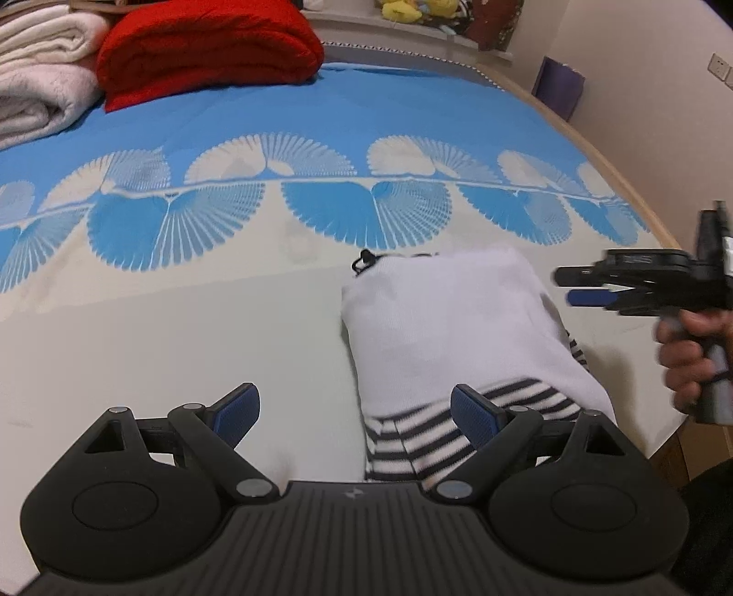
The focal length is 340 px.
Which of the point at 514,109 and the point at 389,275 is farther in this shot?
the point at 514,109

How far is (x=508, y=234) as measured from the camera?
495 mm

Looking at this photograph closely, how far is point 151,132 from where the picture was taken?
52.4 cm

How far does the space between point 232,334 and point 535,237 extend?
0.488 m

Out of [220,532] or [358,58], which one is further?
[358,58]

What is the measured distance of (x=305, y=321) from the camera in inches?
13.73

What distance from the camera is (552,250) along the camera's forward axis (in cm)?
49.9

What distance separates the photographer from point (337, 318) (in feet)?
1.172

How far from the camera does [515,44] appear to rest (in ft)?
3.379

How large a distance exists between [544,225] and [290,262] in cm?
45.6

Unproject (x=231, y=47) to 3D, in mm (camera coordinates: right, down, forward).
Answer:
(-294, -585, 575)

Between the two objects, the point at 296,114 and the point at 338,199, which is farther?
the point at 296,114

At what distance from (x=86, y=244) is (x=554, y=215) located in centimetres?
80.1

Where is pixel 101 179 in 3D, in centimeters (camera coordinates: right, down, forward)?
(-44.4, -21.0, 42.7)

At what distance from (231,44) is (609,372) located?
0.969 m

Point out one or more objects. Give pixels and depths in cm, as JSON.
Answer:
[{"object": "bedcover", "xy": [183, 321], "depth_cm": 32.2}, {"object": "thick red blanket", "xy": [206, 50], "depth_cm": 55.6}]

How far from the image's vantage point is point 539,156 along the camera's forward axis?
717 mm

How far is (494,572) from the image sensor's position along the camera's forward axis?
36mm
